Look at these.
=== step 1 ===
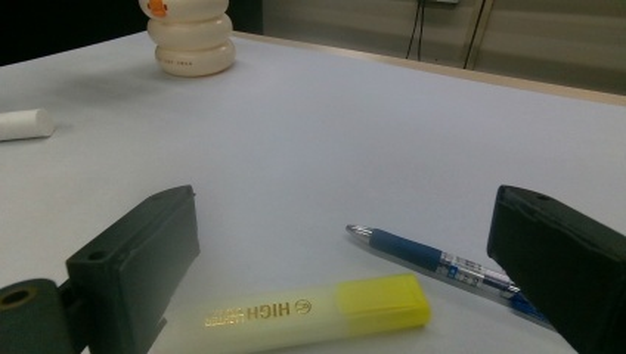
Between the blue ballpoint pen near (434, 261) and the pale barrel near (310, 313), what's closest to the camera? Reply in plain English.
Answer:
Comparing the blue ballpoint pen near (434, 261) with the pale barrel near (310, 313), the nearer to the camera is the pale barrel.
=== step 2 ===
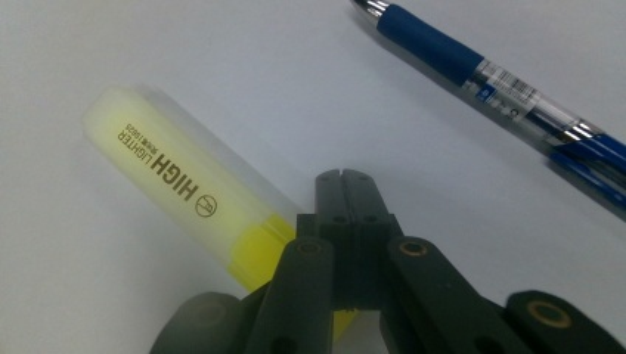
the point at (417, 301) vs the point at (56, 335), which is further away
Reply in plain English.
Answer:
Between the point at (417, 301) and the point at (56, 335), the object deeper in the scene is the point at (56, 335).
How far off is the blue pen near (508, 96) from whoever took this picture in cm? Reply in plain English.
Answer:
The z-distance from the camera to the blue pen near (508, 96) is 10.5 cm.
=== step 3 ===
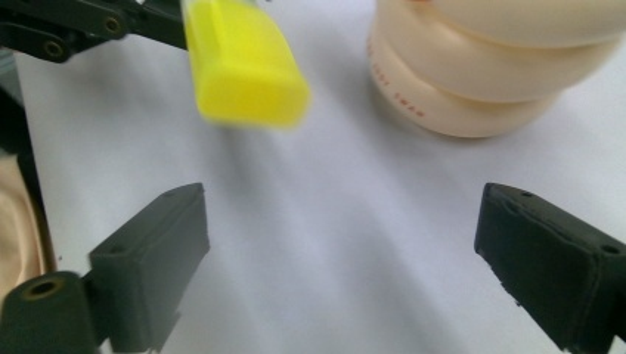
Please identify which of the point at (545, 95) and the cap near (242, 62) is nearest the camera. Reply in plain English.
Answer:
Out of the point at (545, 95) and the cap near (242, 62), closest to the camera is the cap near (242, 62).
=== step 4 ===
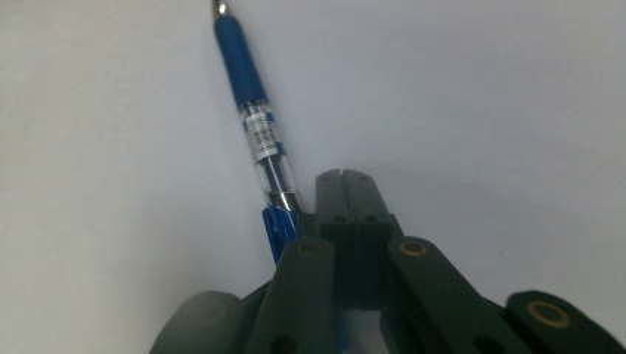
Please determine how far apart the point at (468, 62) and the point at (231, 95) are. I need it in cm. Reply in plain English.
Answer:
The point at (468, 62) and the point at (231, 95) are 9.1 cm apart.
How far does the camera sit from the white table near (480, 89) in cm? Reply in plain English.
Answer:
From the lens, the white table near (480, 89) is about 11.5 cm away.
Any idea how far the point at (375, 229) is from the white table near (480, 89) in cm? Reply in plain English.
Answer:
The distance from the point at (375, 229) to the white table near (480, 89) is 7.6 cm.
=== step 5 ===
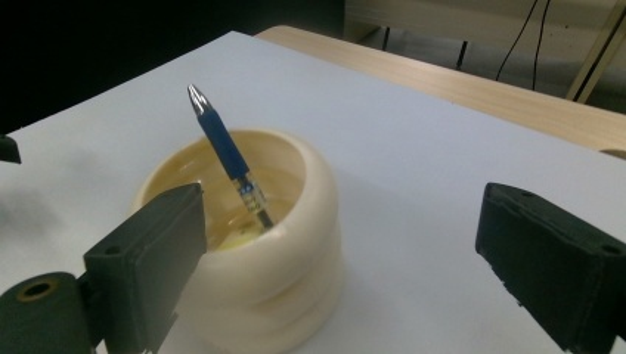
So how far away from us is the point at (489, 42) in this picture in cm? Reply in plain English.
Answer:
In this image, the depth of the point at (489, 42) is roughly 127.2 cm.
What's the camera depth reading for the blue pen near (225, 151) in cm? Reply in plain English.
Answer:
The estimated depth of the blue pen near (225, 151) from the camera is 16.4 cm.
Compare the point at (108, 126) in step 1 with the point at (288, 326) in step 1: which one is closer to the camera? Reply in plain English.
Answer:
Comparing the point at (108, 126) in step 1 with the point at (288, 326) in step 1, the nearer to the camera is the point at (288, 326) in step 1.
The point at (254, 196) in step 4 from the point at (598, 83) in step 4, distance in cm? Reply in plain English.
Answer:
As the crow flies, the point at (254, 196) in step 4 to the point at (598, 83) in step 4 is 12.8 cm.
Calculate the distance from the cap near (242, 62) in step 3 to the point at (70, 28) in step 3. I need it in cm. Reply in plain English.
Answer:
The distance of the cap near (242, 62) in step 3 from the point at (70, 28) in step 3 is about 7.4 cm.
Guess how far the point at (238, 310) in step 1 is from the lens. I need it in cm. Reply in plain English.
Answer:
Along the camera's viewing axis, the point at (238, 310) in step 1 is 14.1 cm out.
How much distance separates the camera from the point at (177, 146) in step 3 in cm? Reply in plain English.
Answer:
Measured from the camera, the point at (177, 146) in step 3 is 17.8 cm away.
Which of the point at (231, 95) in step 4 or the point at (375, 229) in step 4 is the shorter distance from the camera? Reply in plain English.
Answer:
In the comparison between the point at (231, 95) in step 4 and the point at (375, 229) in step 4, the closer to the camera is the point at (375, 229) in step 4.
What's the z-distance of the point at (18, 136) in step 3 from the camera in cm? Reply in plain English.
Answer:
The z-distance from the camera to the point at (18, 136) in step 3 is 18.7 cm.
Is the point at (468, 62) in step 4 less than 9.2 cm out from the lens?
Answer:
No.
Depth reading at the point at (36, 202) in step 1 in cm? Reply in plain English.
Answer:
In camera coordinates, the point at (36, 202) in step 1 has a depth of 22.1 cm.
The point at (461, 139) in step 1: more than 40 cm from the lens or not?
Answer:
No.
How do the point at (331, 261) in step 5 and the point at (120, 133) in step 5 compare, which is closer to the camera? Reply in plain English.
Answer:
Checking the point at (331, 261) in step 5 against the point at (120, 133) in step 5, the one with less depth is the point at (331, 261) in step 5.
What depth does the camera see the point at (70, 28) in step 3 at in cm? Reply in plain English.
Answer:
The range from the camera to the point at (70, 28) in step 3 is 11.6 cm.
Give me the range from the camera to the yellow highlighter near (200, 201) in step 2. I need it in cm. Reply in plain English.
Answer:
The camera's distance to the yellow highlighter near (200, 201) in step 2 comes out to 11.1 cm.
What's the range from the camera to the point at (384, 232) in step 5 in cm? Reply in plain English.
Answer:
The range from the camera to the point at (384, 232) in step 5 is 23.6 cm.
